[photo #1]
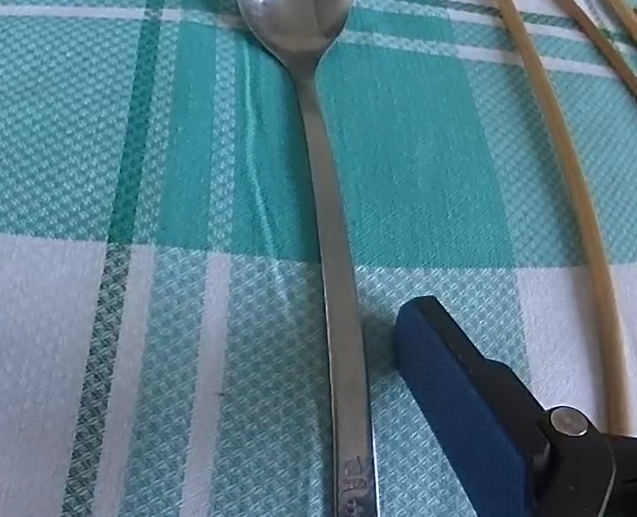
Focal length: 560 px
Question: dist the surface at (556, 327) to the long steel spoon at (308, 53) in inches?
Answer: Roughly 3.9 inches.

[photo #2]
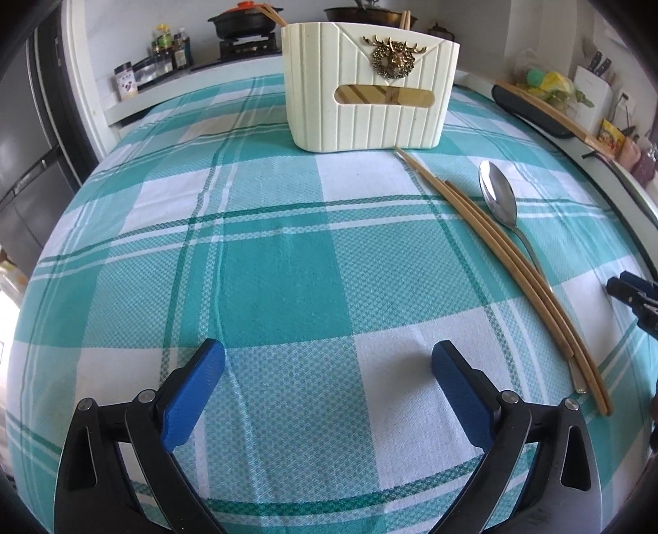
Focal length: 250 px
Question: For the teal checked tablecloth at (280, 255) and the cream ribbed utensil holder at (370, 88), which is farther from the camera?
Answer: The cream ribbed utensil holder.

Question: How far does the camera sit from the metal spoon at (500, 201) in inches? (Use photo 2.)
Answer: Roughly 6.6 inches.

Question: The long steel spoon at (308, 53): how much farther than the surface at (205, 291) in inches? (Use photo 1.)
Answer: Roughly 1.2 inches.

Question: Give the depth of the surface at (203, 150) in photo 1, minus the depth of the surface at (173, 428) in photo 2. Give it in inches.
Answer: 2.8 inches.

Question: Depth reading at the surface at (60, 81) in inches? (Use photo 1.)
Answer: Roughly 5.1 inches.

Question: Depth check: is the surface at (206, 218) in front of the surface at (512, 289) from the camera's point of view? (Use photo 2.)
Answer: No.

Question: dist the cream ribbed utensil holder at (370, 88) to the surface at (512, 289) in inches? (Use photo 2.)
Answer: Roughly 7.5 inches.

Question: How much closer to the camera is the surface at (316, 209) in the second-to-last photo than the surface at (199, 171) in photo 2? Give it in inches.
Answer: 3.0 inches.

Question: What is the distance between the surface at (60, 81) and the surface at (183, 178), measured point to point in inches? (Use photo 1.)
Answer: Roughly 1.8 inches.

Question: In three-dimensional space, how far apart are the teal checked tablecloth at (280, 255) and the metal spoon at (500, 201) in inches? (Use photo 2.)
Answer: Roughly 7.0 inches.

